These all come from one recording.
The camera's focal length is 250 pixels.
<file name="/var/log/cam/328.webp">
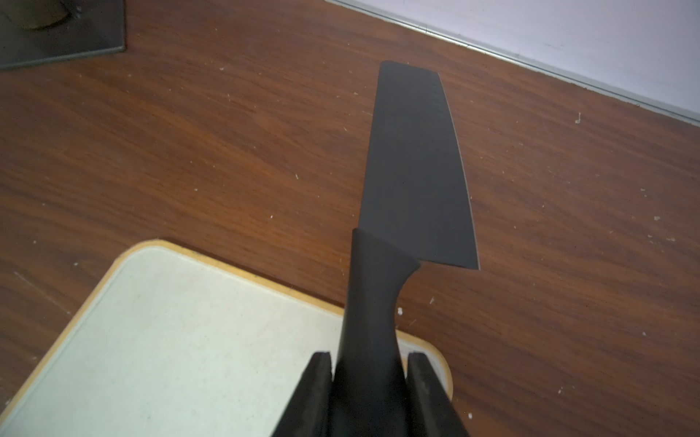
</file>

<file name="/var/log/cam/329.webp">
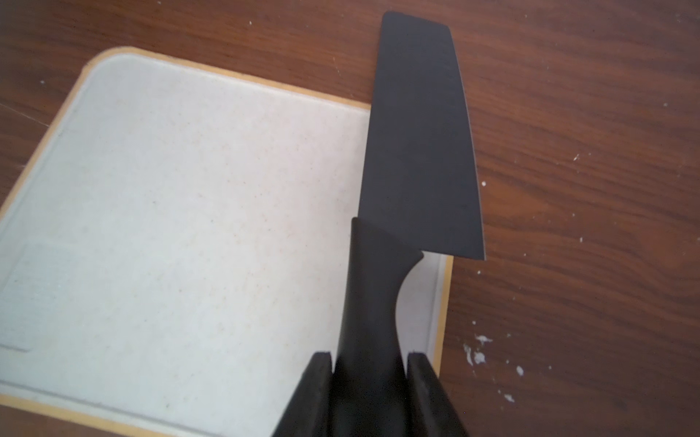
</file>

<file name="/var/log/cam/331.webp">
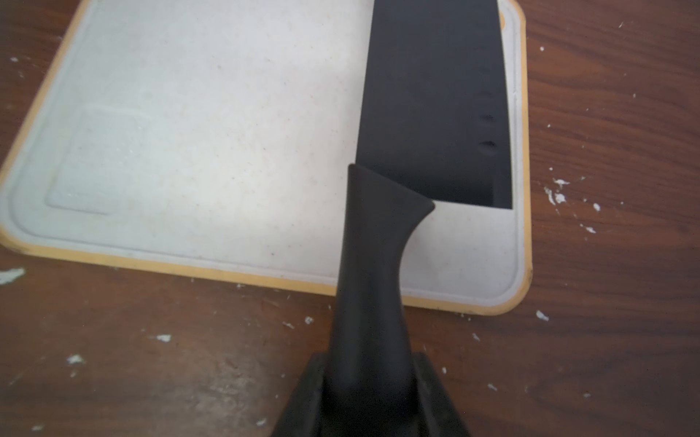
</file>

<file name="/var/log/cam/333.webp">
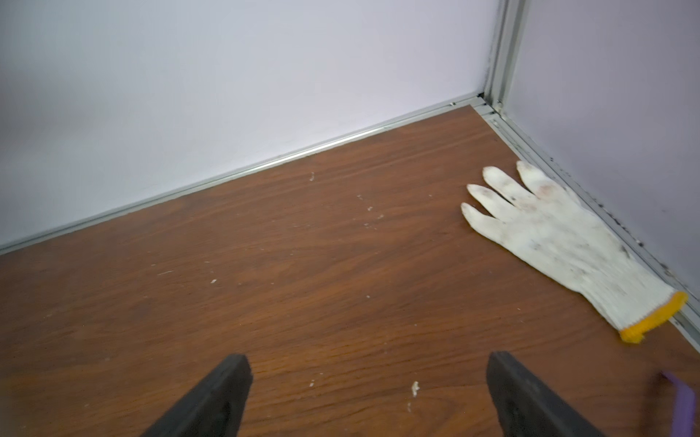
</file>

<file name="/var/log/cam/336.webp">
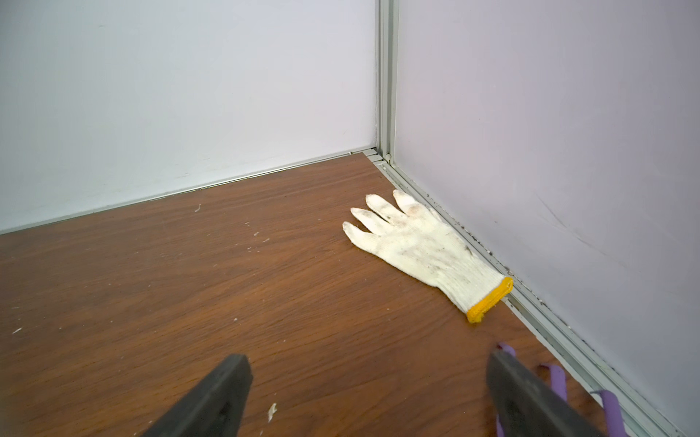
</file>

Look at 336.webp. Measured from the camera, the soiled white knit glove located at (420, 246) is 31.4 cm away.
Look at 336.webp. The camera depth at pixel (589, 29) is 20.9 cm.
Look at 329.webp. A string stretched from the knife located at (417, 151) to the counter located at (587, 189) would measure 12.7 cm.
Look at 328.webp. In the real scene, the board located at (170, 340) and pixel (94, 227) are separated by 11.7 cm, point to point.
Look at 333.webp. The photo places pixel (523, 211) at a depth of 30.1 cm.
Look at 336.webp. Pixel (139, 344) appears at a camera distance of 23.3 cm.
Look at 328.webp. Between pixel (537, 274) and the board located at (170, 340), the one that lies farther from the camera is pixel (537, 274).
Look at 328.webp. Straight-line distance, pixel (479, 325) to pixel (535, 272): 7.4 cm.
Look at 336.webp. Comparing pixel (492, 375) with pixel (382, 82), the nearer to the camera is pixel (492, 375).
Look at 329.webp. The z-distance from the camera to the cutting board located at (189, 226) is 15.2 cm.
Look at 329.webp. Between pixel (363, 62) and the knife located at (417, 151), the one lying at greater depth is pixel (363, 62).
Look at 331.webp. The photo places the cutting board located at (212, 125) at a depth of 13.8 cm.
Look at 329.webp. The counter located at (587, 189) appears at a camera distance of 17.5 cm.
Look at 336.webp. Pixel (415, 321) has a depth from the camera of 24.3 cm.
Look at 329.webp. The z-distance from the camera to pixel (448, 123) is 17.2 cm.
